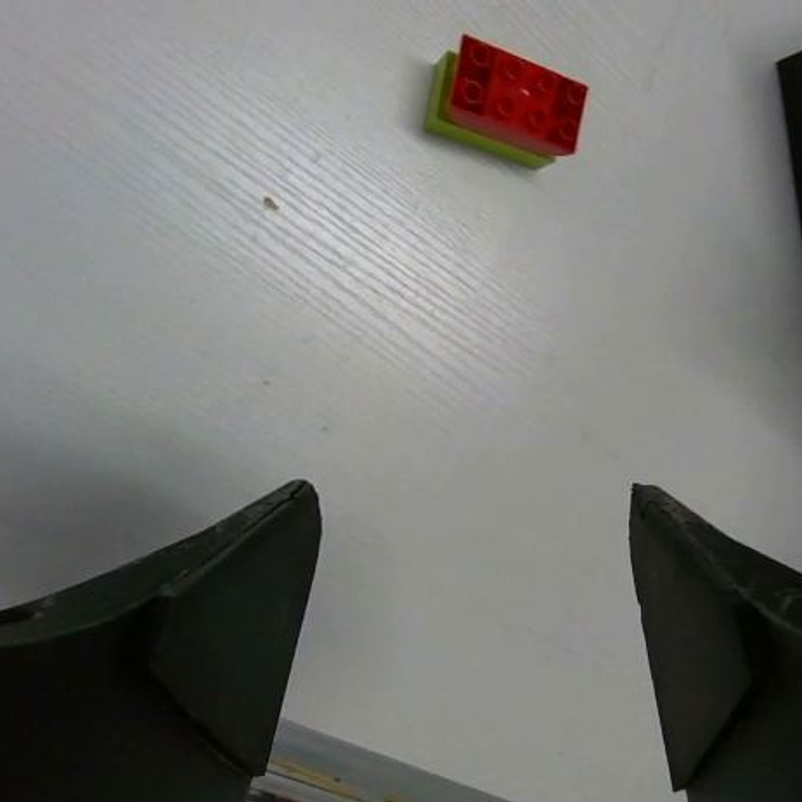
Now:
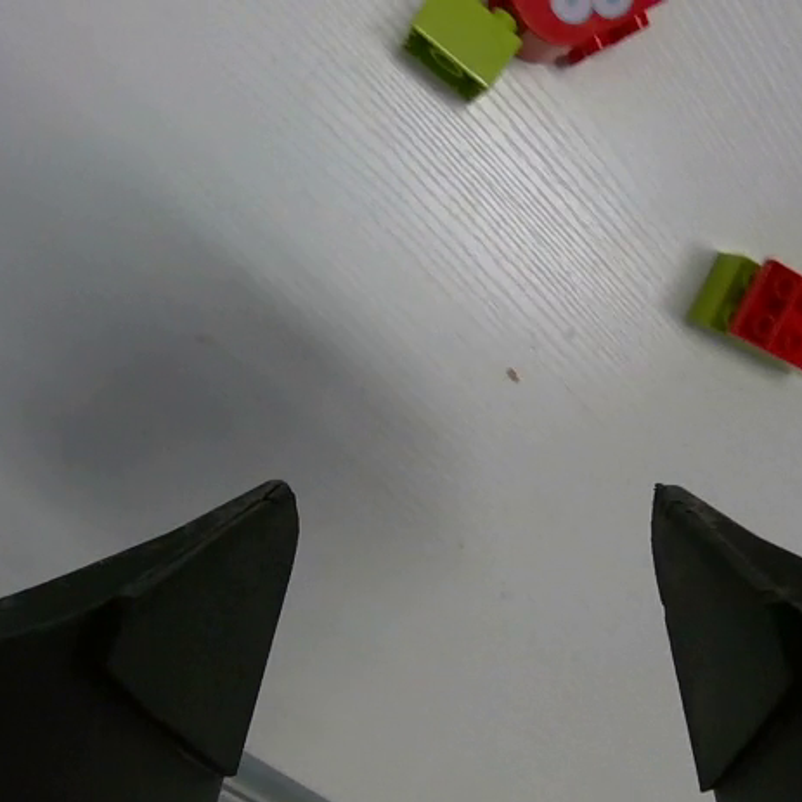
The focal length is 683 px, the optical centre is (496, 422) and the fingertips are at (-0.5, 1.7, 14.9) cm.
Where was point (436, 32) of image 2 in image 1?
out of view
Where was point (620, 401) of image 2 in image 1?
[383, 216]
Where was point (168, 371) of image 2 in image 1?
out of view
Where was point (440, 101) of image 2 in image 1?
out of view
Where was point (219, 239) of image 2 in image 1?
out of view
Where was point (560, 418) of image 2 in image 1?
[329, 241]
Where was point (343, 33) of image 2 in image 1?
out of view
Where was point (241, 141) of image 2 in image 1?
out of view
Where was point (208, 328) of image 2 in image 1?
out of view
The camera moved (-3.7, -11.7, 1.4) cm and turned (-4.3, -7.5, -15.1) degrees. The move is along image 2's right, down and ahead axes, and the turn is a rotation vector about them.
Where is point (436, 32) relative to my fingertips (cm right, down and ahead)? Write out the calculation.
Same point in image 1: out of view, so can't triangulate
Estimated depth ~ 21.4 cm
Right of the camera = (x - centre x) * depth / focal length = (436 - 496) * 21.4 / 683 = -1.9 cm
Down from the camera = (y - centre y) * depth / focal length = (32 - 422) * 21.4 / 683 = -12.2 cm
From the fingertips = (right, down, depth) - fingertips = (-1.9, -12.2, 21.4) - (-0.5, 1.7, 14.9) = (-1.4, -13.9, 6.5) cm
Would the fingertips close on that exact spot? no
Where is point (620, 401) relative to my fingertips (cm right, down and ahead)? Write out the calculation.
Same point in image 1: (383, 216)
Lens distortion: small
Corrected for the turn = (383, 216) rotated by (4.3, 7.5, 15.1) degrees = (536, 150)
Shift in y = 150 - 401 = -251 px
Pixels from centre = 150 - 422 = -272 px
Depth = (focal length * move down - pixels from centre * move ahead) / shift = (683 * (-11.7) - (-272) * 1.4) / (-251) = (-7991.1 - (-380.8)) / (-251) = -7610.3 / (-251) = 30.3 cm
Right of the camera = (x - centre x) * depth / focal length = (620 - 496) * 30.3 / 683 = 5.5 cm
Down from the camera = (y - centre y) * depth / focal length = (401 - 422) * 30.3 / 683 = -0.9 cm
From the fingertips = (right, down, depth) - fingertips = (5.5, -0.9, 30.3) - (-0.5, 1.7, 14.9) = (6.0, -2.6, 15.4) cm
Would the fingertips close on that exact spot? no
